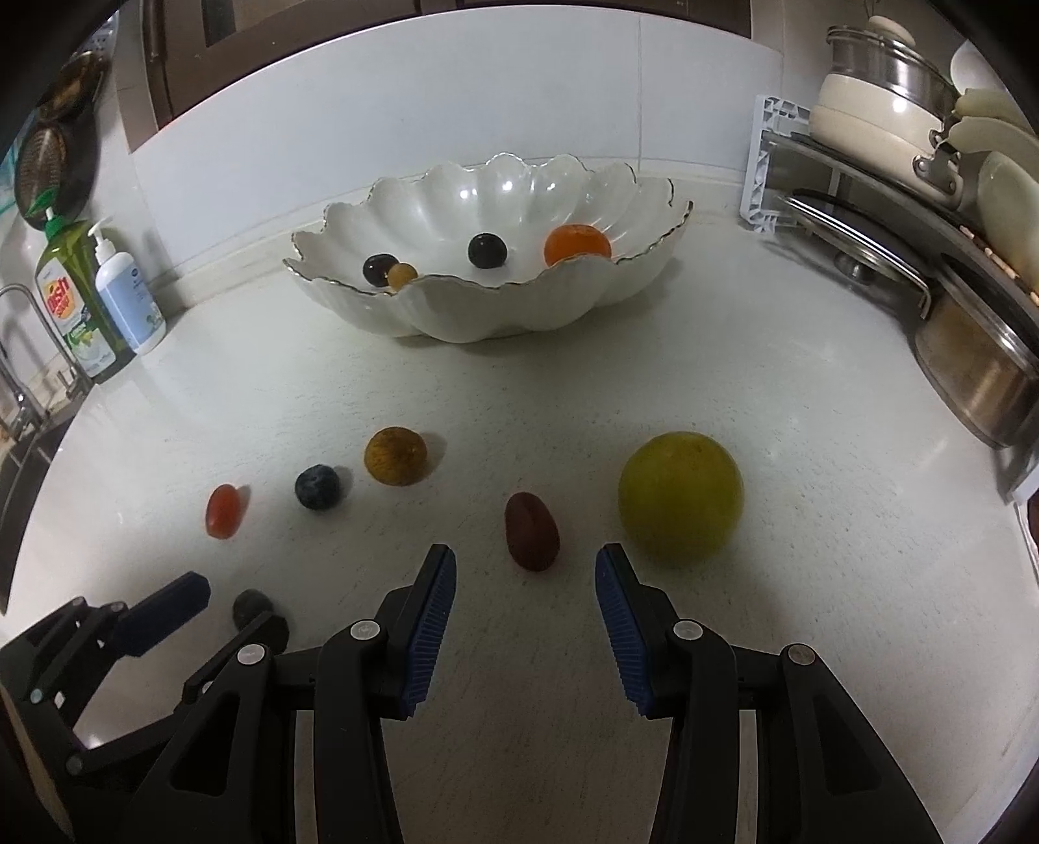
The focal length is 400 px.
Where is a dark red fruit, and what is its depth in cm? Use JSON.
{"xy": [532, 530], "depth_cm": 14.4}
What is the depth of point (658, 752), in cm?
10.1
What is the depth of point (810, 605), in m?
0.125
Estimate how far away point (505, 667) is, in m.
0.125
